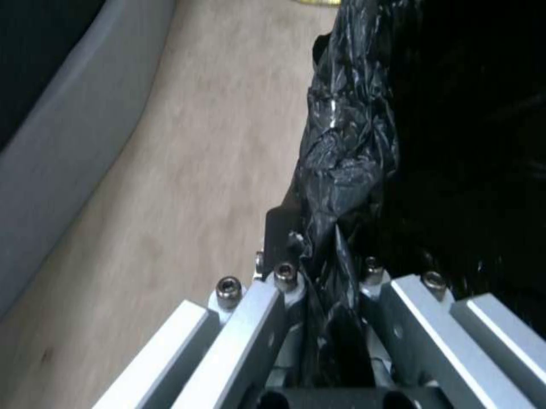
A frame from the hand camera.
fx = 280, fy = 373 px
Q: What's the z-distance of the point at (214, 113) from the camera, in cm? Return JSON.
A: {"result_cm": 67.8}
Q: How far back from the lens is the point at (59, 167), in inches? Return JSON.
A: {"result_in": 21.2}
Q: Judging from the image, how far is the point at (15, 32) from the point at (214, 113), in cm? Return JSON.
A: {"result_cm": 36.1}
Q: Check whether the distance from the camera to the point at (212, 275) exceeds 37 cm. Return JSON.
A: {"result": true}
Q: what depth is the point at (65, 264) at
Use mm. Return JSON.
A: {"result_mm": 559}
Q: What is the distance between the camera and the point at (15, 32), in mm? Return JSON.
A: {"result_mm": 450}
